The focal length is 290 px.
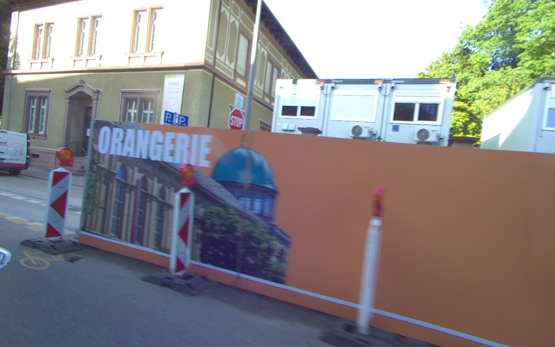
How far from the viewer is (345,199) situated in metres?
3.26

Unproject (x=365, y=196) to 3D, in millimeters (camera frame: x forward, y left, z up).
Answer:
(3179, -965, -165)

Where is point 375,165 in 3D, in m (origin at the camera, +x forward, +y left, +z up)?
(3.16, -1.07, 0.17)

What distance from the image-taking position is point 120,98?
15.1m

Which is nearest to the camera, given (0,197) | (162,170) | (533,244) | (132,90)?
(533,244)

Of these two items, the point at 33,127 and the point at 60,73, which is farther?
the point at 33,127

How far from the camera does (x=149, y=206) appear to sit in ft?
13.8

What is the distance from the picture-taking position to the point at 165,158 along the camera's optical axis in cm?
408

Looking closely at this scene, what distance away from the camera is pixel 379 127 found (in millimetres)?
11710

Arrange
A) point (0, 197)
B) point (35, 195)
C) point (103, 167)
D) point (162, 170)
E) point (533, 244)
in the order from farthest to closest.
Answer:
point (35, 195), point (0, 197), point (103, 167), point (162, 170), point (533, 244)

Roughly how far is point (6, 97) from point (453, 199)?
2638 centimetres

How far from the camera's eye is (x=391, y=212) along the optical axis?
3.11m

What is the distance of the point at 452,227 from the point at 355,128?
30.8ft

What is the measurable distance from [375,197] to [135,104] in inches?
605

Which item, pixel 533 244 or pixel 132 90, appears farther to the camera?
pixel 132 90

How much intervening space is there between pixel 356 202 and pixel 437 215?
81 cm

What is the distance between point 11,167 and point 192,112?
8.38 meters

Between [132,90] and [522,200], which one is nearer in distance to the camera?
[522,200]

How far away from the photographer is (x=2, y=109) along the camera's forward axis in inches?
828

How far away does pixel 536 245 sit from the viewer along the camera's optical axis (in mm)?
2628

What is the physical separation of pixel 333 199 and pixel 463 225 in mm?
1315

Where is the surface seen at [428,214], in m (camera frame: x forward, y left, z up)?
(2.98, -1.56, -0.34)

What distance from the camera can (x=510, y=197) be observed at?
274 centimetres
